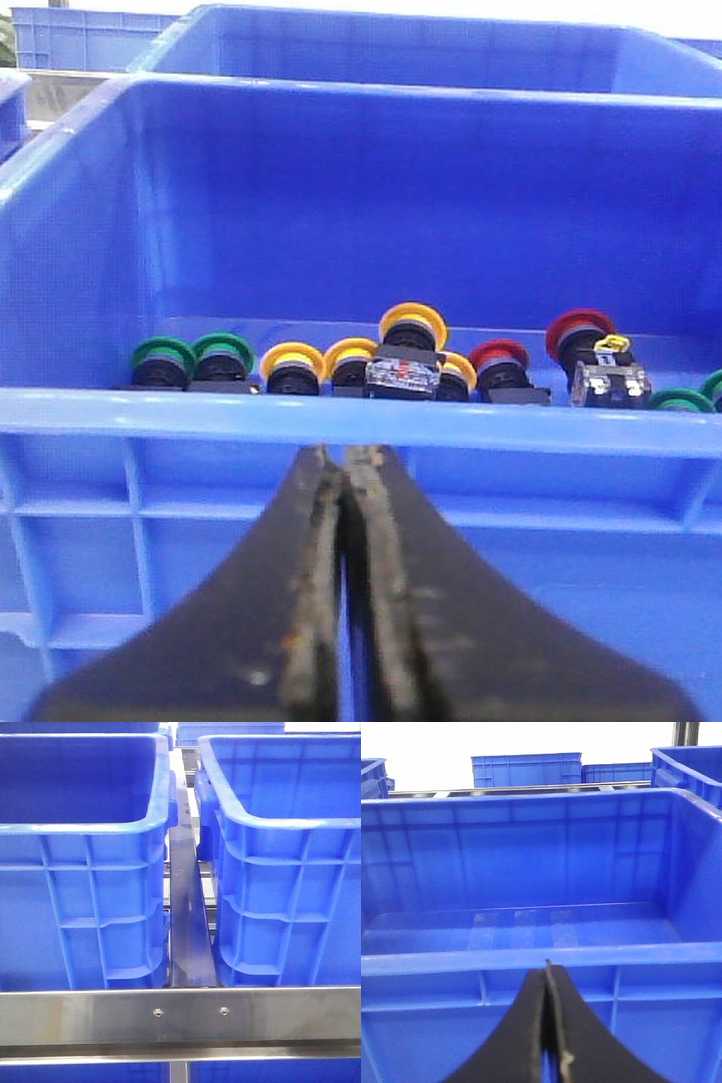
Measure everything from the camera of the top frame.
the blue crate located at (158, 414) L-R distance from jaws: left 3.8 cm
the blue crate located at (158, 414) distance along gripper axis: 4.7 cm
